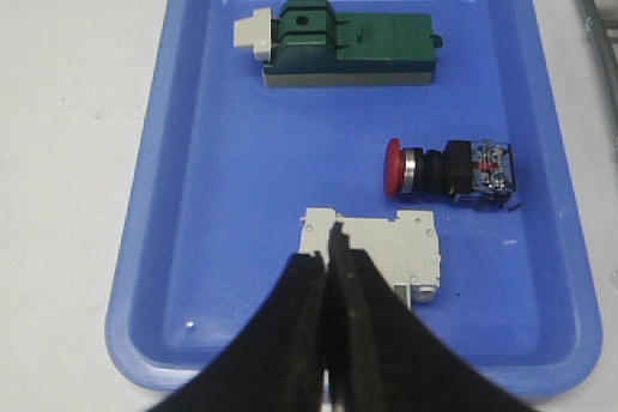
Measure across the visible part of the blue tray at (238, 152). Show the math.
Actual size ≈ 26.2 cm
Opposite edges: (138, 159), (567, 166)
Apparent size = √((567 - 138)² + (166 - 159)²) = 429 px
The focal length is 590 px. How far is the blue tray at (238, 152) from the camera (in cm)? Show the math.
Depth = focal length · actual size / apparent size = 590 · 26.2 / 429 = 36.0 cm
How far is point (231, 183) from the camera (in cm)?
38.6
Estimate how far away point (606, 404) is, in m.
0.319
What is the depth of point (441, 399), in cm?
6.7
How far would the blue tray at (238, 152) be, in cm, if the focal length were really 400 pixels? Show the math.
Depth = focal length · actual size / apparent size = 400 · 26.2 / 429 = 24.4 cm
